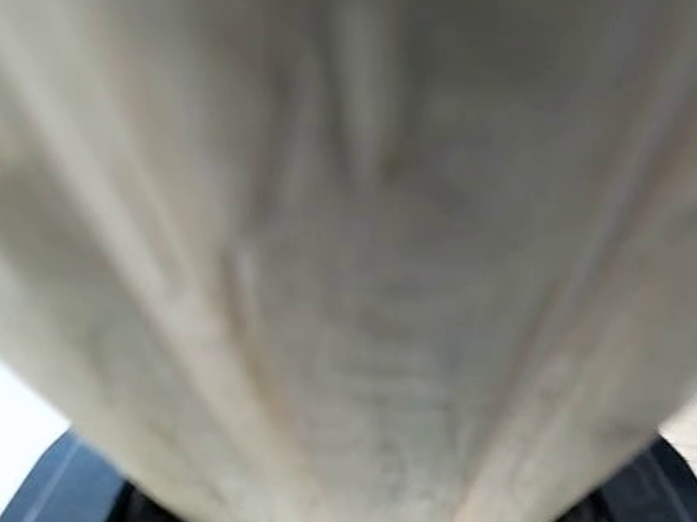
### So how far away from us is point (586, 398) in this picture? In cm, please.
Somewhere near 5 centimetres.

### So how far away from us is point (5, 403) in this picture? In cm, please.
Somewhere near 26 centimetres.

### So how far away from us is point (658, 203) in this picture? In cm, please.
Somewhere near 4 centimetres.

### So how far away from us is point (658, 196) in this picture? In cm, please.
Somewhere near 4 centimetres.

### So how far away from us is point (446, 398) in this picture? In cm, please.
Somewhere near 5 centimetres.

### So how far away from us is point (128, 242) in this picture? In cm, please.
Somewhere near 4 centimetres.

